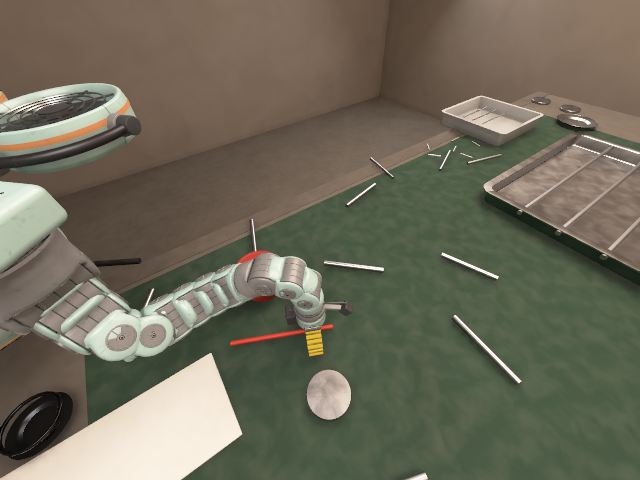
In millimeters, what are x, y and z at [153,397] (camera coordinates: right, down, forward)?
(-372, 352, 595)

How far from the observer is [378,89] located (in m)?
3.695

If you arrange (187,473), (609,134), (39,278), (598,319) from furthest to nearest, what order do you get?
(609,134) > (598,319) > (187,473) > (39,278)

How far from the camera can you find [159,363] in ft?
2.132

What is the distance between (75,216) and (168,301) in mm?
2429

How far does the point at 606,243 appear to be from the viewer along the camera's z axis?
0.842 meters

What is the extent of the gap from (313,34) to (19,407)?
3.399m

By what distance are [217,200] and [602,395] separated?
2.346 meters

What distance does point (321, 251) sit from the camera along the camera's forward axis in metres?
0.875

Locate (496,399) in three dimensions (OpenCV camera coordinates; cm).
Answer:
(37.8, 34.1, 57.0)

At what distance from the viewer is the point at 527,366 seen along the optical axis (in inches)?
24.08

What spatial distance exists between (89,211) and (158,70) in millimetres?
1326

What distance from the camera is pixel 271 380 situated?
24.15 inches

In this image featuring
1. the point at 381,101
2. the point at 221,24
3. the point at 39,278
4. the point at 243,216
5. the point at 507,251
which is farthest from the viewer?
the point at 381,101

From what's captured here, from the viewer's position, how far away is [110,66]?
2083mm

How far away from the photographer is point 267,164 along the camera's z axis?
8.631ft

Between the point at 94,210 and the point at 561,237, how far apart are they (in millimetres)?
3018

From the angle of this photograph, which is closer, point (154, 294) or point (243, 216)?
point (154, 294)

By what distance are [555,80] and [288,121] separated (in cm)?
252.9

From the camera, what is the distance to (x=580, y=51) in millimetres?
1983

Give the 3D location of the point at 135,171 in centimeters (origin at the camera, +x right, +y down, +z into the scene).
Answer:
(-181.0, -67.2, 261.2)

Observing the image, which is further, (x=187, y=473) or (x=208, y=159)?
(x=208, y=159)

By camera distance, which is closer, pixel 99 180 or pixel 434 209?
pixel 434 209
